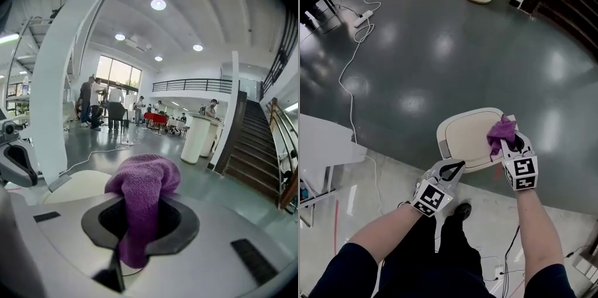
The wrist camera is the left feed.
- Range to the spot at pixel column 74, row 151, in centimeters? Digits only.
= 102.3
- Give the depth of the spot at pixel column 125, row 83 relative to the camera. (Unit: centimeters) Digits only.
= 548.5
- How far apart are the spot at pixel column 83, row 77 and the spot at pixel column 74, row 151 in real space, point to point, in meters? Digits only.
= 5.676
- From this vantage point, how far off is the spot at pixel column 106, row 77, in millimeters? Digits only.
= 4467
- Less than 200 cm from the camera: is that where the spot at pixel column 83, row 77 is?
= no
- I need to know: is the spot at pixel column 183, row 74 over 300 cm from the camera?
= yes
